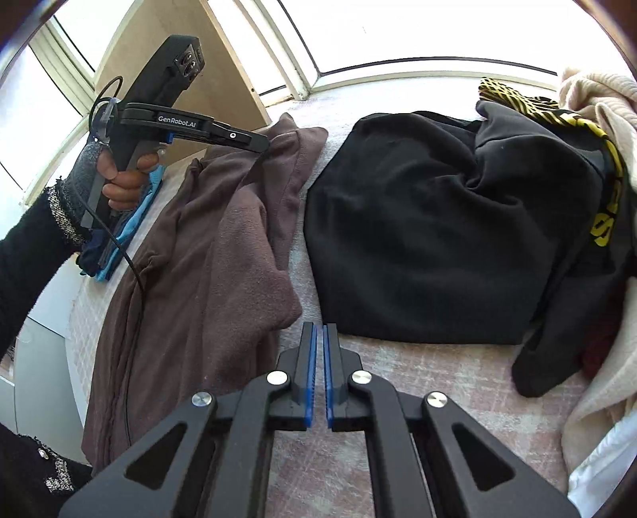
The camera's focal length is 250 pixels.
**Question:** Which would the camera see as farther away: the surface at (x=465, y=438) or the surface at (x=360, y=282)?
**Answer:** surface at (x=360, y=282)

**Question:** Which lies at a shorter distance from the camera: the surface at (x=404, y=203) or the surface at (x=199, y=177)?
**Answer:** surface at (x=404, y=203)

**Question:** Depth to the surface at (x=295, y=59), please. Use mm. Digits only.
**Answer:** 309

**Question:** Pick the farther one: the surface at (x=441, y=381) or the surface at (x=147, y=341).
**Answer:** surface at (x=147, y=341)

